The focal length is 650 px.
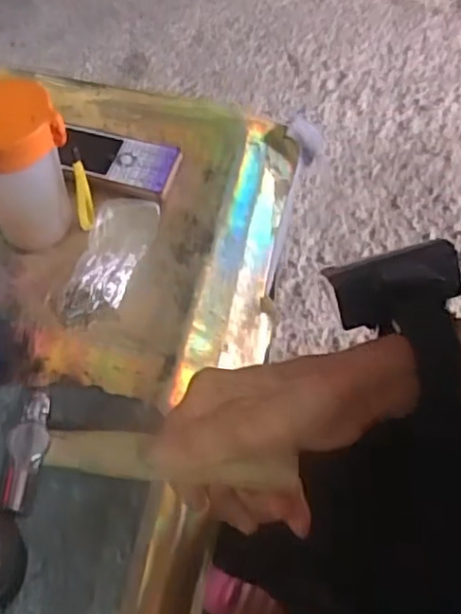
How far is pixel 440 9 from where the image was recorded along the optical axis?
4.990ft

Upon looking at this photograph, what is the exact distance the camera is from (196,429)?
1.149 feet

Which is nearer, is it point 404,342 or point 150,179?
point 404,342

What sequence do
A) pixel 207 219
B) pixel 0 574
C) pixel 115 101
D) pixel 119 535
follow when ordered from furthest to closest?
pixel 115 101 → pixel 207 219 → pixel 119 535 → pixel 0 574

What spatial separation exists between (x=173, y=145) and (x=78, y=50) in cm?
108.6

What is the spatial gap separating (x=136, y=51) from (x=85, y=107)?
0.980 m

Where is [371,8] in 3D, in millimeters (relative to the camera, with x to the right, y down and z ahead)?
(333, -698, 1487)

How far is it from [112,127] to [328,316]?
61.5 centimetres

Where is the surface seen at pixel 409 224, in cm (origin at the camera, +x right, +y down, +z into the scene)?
(30.5, -15.3, 120.2)

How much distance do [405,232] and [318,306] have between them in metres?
0.217

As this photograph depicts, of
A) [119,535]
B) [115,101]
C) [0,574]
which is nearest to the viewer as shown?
[0,574]

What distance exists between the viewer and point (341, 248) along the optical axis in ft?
3.865

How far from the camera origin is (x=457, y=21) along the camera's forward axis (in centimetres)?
149.2

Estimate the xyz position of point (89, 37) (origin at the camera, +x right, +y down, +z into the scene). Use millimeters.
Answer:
(-346, -670, 1504)

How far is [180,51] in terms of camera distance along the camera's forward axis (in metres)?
1.464

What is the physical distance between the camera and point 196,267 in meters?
0.505

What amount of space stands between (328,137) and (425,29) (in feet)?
1.369

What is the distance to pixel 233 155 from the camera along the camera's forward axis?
57.0 cm

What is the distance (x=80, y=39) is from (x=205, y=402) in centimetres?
138.4

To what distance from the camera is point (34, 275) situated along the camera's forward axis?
0.498 meters

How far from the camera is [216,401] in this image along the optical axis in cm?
35.0

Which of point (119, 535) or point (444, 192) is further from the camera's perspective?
point (444, 192)
